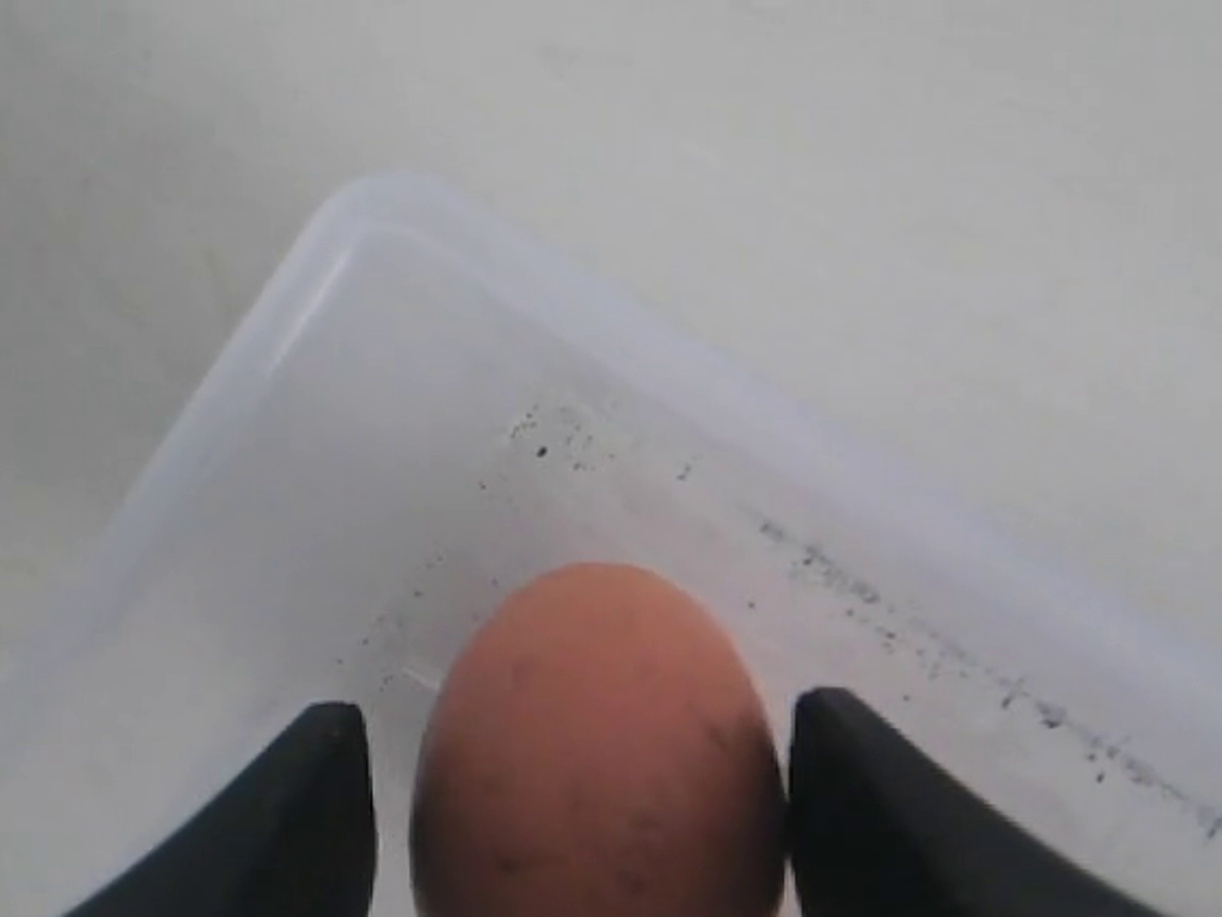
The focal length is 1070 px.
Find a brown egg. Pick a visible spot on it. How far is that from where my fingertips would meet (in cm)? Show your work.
Where the fingertips would meet: pixel (578, 779), depth: about 12.0 cm
Brown egg: pixel (599, 844), depth: about 10.4 cm
Forward = object depth - fingertip depth = 10.4 - 12.0 = -1.6 cm
Right of the fingertips: about 0.2 cm
Down from the fingertips: about 0.2 cm
Total distance = sqrt(forward^2 + right^2 + down^2) = sqrt((-1.6)^2 + 0.2^2 + 0.2^2) = 1.6 cm
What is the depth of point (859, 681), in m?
0.15
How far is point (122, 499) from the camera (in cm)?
18.3
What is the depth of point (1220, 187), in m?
0.15
